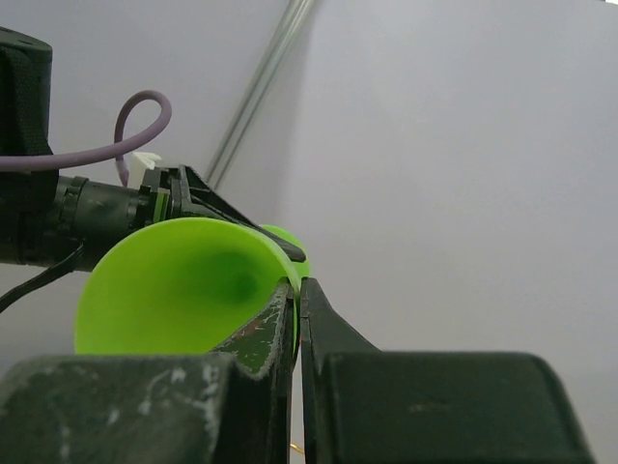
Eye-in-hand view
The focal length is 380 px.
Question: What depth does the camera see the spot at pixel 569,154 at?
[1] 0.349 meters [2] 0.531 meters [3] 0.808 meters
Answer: [2]

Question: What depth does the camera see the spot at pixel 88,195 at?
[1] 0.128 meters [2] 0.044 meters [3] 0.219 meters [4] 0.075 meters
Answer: [3]

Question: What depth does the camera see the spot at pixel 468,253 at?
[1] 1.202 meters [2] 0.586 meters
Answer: [2]

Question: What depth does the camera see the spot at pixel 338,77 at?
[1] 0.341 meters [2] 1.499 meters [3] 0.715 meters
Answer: [3]

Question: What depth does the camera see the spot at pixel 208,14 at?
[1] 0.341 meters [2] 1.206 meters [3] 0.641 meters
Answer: [3]

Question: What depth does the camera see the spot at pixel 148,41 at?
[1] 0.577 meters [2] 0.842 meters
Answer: [1]

